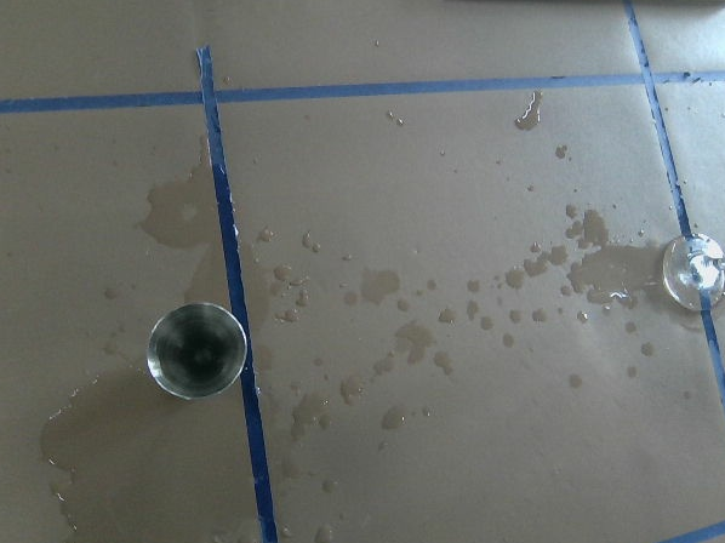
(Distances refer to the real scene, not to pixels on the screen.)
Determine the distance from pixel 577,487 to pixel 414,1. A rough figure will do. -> roughly 42 centimetres
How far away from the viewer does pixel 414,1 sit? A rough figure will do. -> roughly 48 centimetres
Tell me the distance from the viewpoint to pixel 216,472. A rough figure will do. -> roughly 38 centimetres
